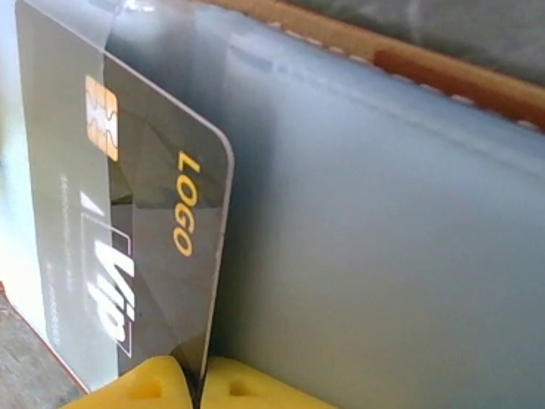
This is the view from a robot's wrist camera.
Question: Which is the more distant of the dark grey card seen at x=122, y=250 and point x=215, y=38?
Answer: dark grey card seen at x=122, y=250

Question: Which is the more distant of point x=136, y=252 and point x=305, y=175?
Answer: point x=136, y=252

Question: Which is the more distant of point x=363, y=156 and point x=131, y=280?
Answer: point x=131, y=280

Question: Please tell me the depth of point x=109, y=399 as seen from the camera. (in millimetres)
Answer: 76

